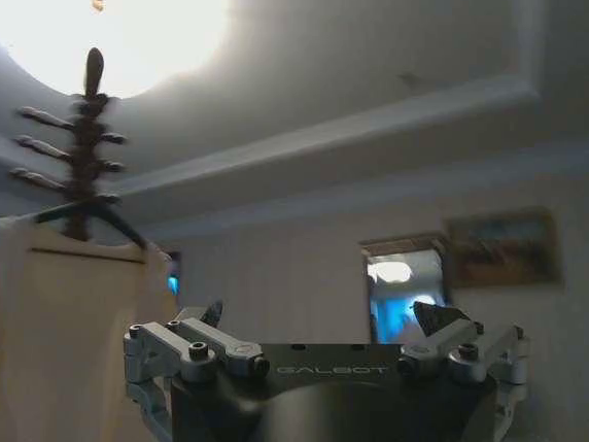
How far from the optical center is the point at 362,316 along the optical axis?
3.52 m

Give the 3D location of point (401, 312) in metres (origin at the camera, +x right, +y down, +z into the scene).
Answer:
(0.896, 0.772, 3.389)

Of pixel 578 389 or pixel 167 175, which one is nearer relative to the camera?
pixel 578 389

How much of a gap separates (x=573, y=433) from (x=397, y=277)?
155.3 centimetres

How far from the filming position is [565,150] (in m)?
3.06

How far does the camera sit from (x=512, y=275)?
3.05 meters

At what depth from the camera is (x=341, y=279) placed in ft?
12.09

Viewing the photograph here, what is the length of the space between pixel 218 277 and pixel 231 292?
23.2 centimetres

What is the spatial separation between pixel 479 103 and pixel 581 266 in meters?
1.43

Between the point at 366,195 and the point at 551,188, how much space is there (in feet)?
4.89

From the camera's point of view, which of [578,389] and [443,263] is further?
[443,263]

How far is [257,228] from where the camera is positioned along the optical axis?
425.4 centimetres

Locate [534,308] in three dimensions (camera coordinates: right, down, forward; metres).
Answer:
(1.764, 0.643, 2.923)

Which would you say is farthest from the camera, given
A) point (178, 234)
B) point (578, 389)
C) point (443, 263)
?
point (178, 234)

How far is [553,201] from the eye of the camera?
3.04m

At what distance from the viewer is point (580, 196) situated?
296.4 centimetres

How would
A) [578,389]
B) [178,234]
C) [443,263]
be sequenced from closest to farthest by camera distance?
[578,389], [443,263], [178,234]

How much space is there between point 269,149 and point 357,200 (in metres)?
1.06

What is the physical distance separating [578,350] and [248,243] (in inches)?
115.90

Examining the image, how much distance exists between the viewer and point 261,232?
4.22 metres

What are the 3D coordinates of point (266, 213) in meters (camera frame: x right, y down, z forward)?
(-0.297, -0.077, 4.233)

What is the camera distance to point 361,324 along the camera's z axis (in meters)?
3.51

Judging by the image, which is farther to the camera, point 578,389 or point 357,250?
point 357,250
